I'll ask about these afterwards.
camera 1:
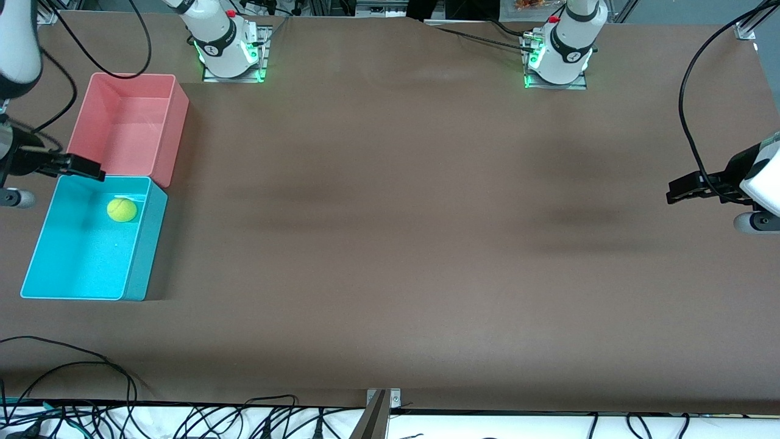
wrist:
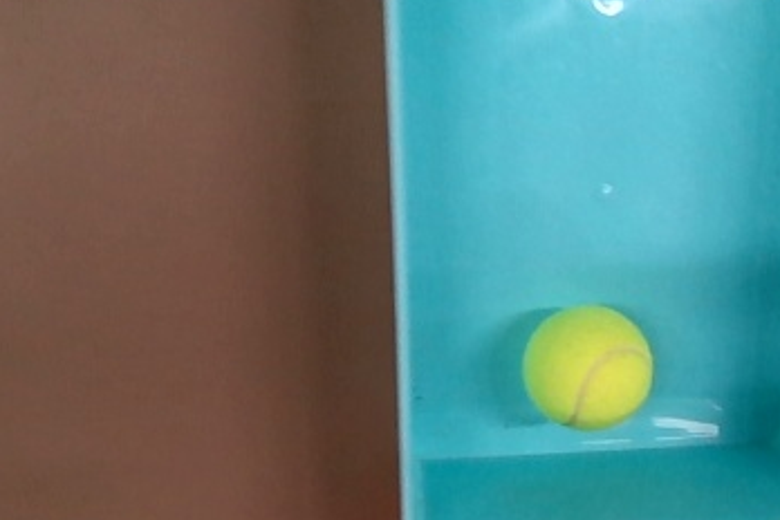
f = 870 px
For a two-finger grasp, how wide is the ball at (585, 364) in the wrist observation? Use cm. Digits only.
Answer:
6.5
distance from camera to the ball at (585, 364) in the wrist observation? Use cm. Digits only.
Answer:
43.7
